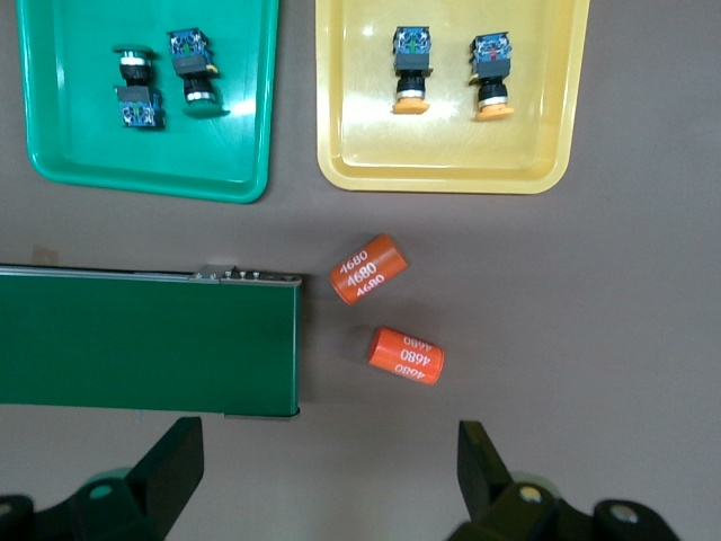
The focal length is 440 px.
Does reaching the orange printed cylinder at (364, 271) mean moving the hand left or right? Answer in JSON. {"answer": "right"}
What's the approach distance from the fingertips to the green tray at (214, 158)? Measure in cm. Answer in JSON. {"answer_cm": 34.0}
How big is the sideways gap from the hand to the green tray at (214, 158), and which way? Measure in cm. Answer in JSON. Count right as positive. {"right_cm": -15.1}
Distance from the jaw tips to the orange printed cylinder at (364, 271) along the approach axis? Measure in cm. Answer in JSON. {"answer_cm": 32.3}
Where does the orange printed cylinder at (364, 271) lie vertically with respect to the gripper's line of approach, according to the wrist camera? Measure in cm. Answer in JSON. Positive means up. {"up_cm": 2.4}
